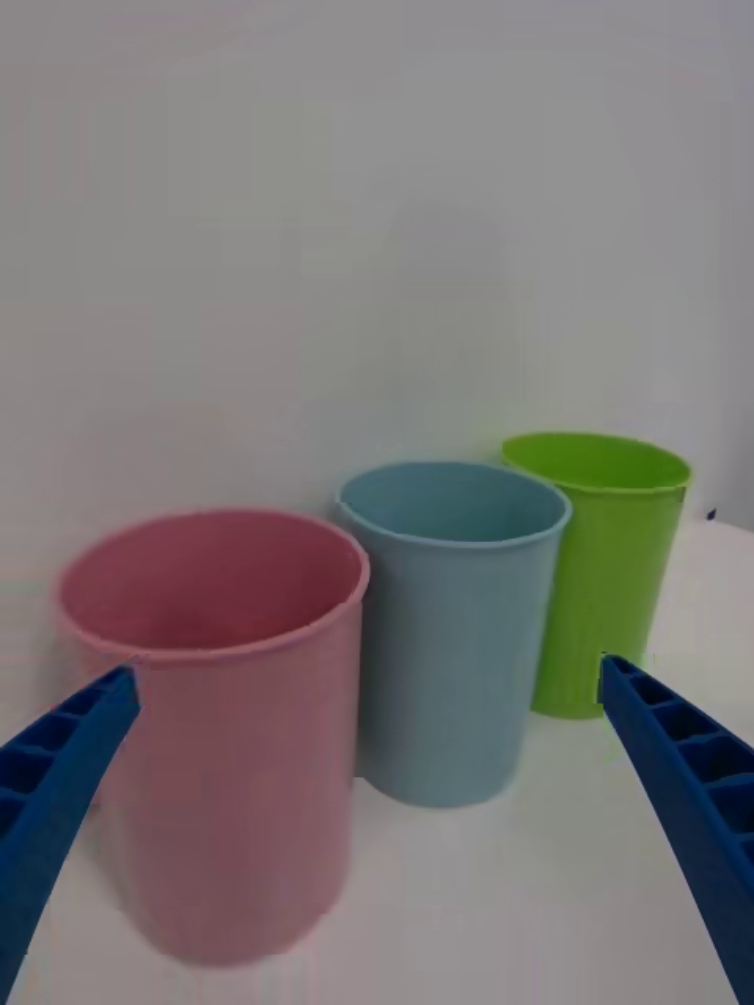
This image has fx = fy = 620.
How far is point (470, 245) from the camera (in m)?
0.495
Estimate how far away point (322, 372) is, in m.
0.451
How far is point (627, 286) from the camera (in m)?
0.638
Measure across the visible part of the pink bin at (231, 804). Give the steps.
Physical span ≈ 26.5 cm
Edge pixels: (213, 512), (213, 963)
Apparent span = 963 - 512 = 451 px
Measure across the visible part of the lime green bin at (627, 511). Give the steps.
Physical span ≈ 26.3 cm
Edge pixels: (596, 435), (596, 715)
Apparent span = 715 - 435 = 280 px
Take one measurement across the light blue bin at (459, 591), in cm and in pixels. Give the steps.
Physical span ≈ 26.3 cm
Edge pixels: (450, 464), (480, 802)
Apparent span = sqrt((480 - 450)^2 + (802 - 464)^2) = 339 px
